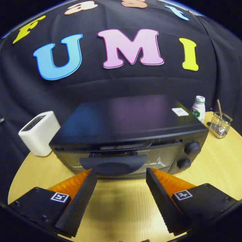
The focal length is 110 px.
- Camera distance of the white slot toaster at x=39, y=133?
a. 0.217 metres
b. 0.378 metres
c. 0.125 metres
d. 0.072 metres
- b
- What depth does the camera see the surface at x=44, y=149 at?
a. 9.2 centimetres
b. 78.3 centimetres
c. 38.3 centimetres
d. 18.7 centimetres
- c
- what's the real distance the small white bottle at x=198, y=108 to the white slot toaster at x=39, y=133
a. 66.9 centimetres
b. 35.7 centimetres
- a
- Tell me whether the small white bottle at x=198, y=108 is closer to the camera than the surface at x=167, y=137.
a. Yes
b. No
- b
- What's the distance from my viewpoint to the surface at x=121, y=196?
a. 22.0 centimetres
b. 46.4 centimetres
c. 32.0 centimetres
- a
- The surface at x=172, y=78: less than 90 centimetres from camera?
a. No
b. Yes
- b
